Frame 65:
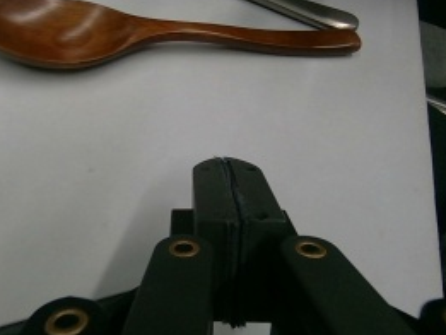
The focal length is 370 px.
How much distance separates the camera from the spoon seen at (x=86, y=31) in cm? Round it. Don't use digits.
Fifteen centimetres.
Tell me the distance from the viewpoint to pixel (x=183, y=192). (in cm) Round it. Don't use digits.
Thirteen centimetres.
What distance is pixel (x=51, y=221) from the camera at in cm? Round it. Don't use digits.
Twelve centimetres.
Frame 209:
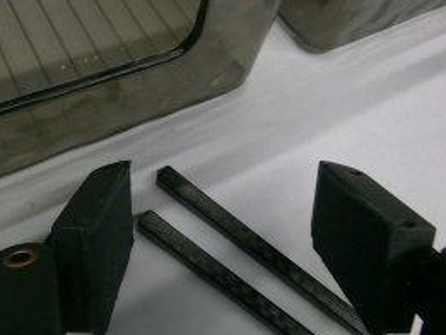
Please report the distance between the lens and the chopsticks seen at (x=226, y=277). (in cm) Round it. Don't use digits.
Eleven centimetres.
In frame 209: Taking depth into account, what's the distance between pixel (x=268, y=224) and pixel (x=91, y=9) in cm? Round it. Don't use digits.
Eleven centimetres.
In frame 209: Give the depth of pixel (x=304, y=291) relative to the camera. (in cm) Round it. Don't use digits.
Twelve centimetres.
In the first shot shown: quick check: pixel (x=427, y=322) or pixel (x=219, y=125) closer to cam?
Pixel (x=427, y=322).
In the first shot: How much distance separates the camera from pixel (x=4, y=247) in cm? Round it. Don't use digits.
Eleven centimetres.
